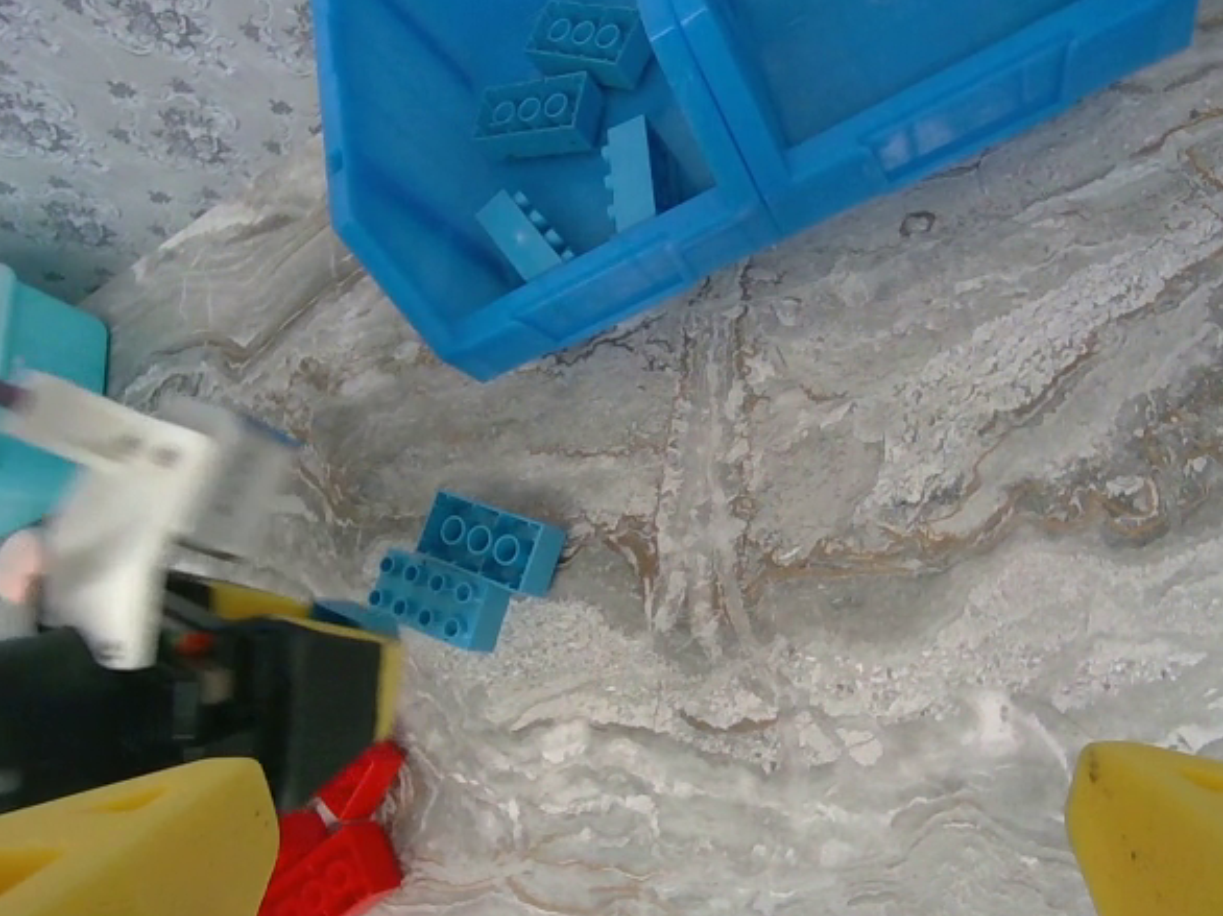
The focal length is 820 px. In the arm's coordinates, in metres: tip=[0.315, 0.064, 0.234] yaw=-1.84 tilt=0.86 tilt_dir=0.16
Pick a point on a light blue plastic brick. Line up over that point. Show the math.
Light blue plastic brick: at (514, 551)
Spot straight below the gripper: (947, 758)
Error right in the picture: about -0.170 m
Error up in the picture: about 0.089 m
Picture right, in the arm's axes = (cos(yaw), sin(yaw)) = (cos(-1.84), sin(-1.84)) = (-0.266, -0.964)
Picture up, in the arm's axes = (-sin(yaw), cos(yaw)) = (0.964, -0.266)
Move = error right * picture right + error up * picture up = -0.170 * (-0.266, -0.964) + 0.089 * (0.964, -0.266) = (0.131, 0.140) m
New position = tip + move = (0.315, 0.064) + (0.131, 0.140) = (0.446, 0.204) m
Distance to move = sqrt(0.131^2 + 0.140^2) = 0.192 m
Lined up already (within 0.02 m)? 0.192 >= 0.02, so no
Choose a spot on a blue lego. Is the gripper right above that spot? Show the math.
Blue lego: at (545, 115)
Spot straight below the gripper: (947, 758)
Error right in the picture: about -0.154 m
Error up in the picture: about 0.311 m
Picture right, in the arm's axes = (cos(yaw), sin(yaw)) = (cos(-1.84), sin(-1.84)) = (-0.266, -0.964)
Picture up, in the arm's axes = (-sin(yaw), cos(yaw)) = (0.964, -0.266)
Move = error right * picture right + error up * picture up = -0.154 * (-0.266, -0.964) + 0.311 * (0.964, -0.266) = (0.341, 0.066) m
New position = tip + move = (0.315, 0.064) + (0.341, 0.066) = (0.656, 0.130) m
Distance to move = sqrt(0.341^2 + 0.066^2) = 0.347 m
Lined up (within 0.02 m)? 0.347 >= 0.02, so no
